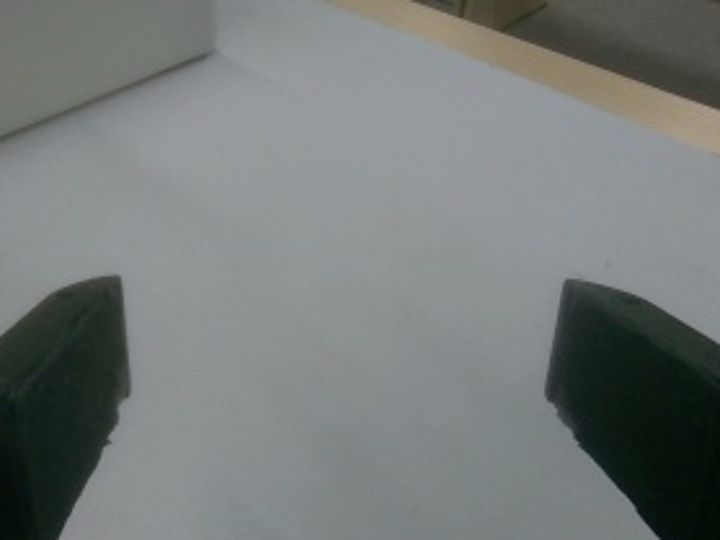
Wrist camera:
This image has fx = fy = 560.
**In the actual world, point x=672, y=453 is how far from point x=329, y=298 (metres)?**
0.191 metres

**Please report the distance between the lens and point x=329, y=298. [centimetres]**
25.9 centimetres

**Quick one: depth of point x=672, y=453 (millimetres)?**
76 millimetres

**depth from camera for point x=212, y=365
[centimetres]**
22.9 centimetres

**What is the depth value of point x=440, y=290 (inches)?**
10.5 inches

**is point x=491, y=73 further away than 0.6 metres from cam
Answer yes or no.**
no

